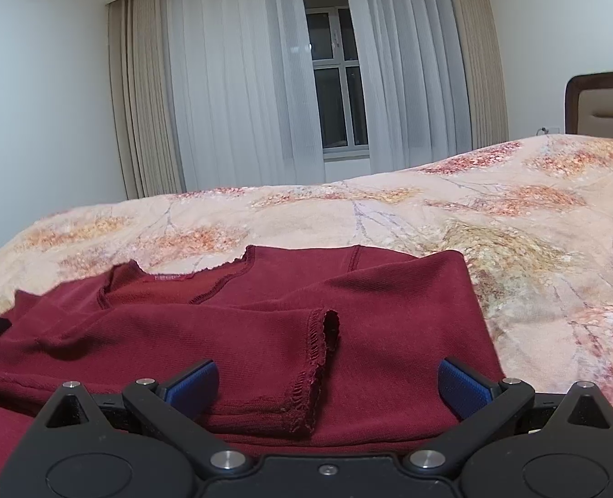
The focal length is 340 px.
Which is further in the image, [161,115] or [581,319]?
[161,115]

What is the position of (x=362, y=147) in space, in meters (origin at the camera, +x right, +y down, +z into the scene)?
(0.530, -0.990, 3.156)

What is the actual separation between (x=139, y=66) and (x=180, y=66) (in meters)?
0.378

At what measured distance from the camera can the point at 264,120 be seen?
2.551 metres

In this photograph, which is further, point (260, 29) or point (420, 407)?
point (260, 29)

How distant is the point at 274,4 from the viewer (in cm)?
225.5

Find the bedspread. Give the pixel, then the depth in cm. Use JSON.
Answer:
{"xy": [575, 249], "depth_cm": 25.9}

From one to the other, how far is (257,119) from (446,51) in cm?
166.8

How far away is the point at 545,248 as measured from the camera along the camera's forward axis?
0.876ft

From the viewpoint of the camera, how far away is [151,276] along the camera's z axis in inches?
13.60

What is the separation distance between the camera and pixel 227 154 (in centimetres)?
262.7

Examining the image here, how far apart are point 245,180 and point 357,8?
5.661 ft

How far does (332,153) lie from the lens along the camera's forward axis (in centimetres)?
292.1

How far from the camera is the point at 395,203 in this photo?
0.495m

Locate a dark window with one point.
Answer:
(336, 67)

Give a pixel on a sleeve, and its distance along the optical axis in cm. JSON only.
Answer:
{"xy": [215, 330], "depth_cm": 19.8}

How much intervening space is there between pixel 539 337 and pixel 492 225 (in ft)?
0.639

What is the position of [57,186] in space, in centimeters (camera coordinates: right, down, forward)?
(-161.5, -44.2, 174.0)

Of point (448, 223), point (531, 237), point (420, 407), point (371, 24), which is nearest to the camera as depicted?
point (420, 407)

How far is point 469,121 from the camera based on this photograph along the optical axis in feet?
8.164
